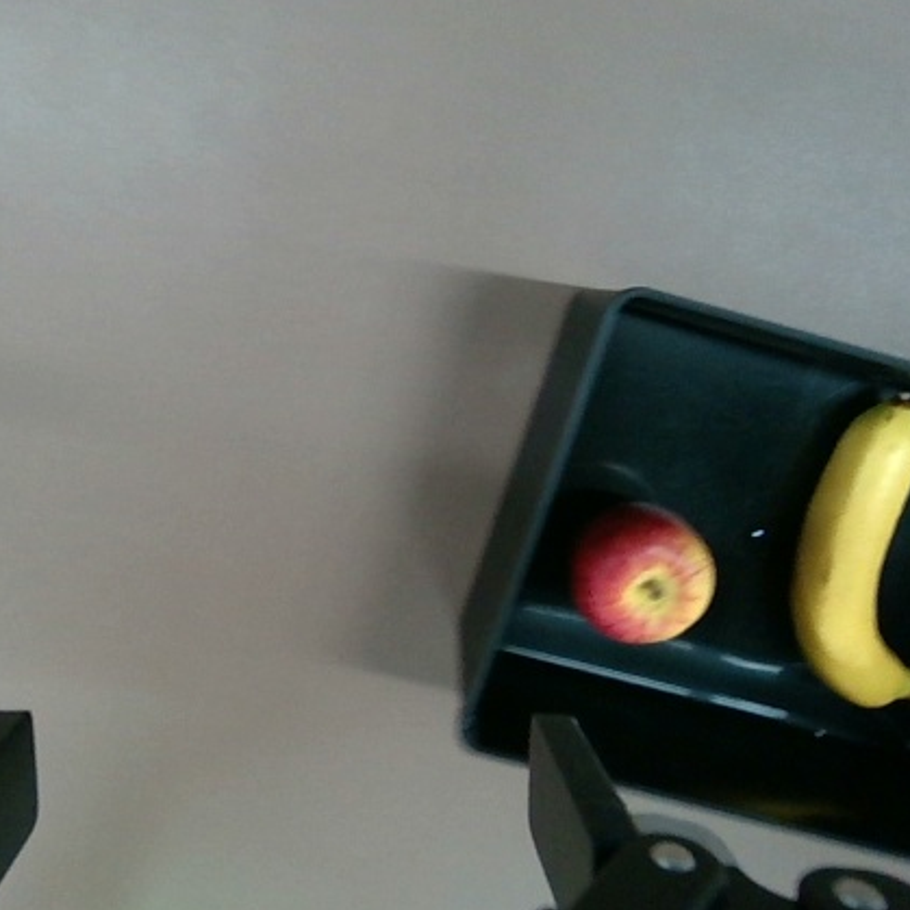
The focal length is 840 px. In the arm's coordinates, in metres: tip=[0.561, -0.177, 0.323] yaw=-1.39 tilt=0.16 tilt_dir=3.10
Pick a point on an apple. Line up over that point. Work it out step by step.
Apple: pixel (639, 567)
Going straight down, the gripper lands at: (336, 412)
Gap right in the picture: about 0.157 m
Gap up in the picture: about -0.071 m
Picture right, in the arm's axes = (cos(yaw), sin(yaw)) = (cos(-1.39), sin(-1.39)) = (0.180, -0.984)
Picture up, in the arm's axes = (-sin(yaw), cos(yaw)) = (0.984, 0.180)
Move = gap right * picture right + gap up * picture up = 0.157 * (0.180, -0.984) + (-0.071) * (0.984, 0.180) = (-0.042, -0.167) m
New position = tip + move = (0.561, -0.177) + (-0.042, -0.167) = (0.519, -0.344) m
Distance to move = sqrt((-0.042)^2 + (-0.167)^2) = 0.172 m
Lined up to begin with (within 0.02 m)? 0.172 >= 0.02, so no
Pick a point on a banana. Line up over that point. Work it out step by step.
Banana: pixel (876, 463)
Going straight down, the gripper lands at: (336, 412)
Gap right in the picture: about 0.287 m
Gap up in the picture: about -0.025 m
Picture right, in the arm's axes = (cos(yaw), sin(yaw)) = (cos(-1.39), sin(-1.39)) = (0.180, -0.984)
Picture up, in the arm's axes = (-sin(yaw), cos(yaw)) = (0.984, 0.180)
Move = gap right * picture right + gap up * picture up = 0.287 * (0.180, -0.984) + (-0.025) * (0.984, 0.180) = (0.027, -0.287) m
New position = tip + move = (0.561, -0.177) + (0.027, -0.287) = (0.588, -0.464) m
Distance to move = sqrt(0.027^2 + (-0.287)^2) = 0.288 m
Lined up to begin with (within 0.02 m)? 0.288 >= 0.02, so no
